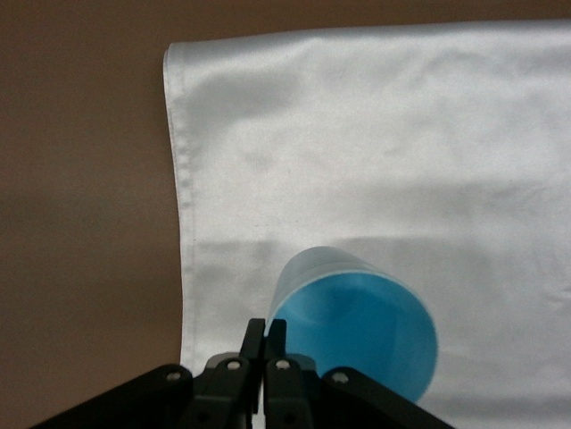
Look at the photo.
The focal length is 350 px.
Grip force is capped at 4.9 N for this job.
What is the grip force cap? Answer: 4.9 N
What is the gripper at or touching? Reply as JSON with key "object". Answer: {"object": "cup"}
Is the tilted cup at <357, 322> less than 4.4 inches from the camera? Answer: No
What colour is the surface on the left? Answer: The surface on the left is brown.
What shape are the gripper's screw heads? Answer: The screw heads are round.
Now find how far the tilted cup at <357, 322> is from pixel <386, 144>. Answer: About 5.5 inches
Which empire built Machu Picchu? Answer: The Inca Empire built Machu Picchu.
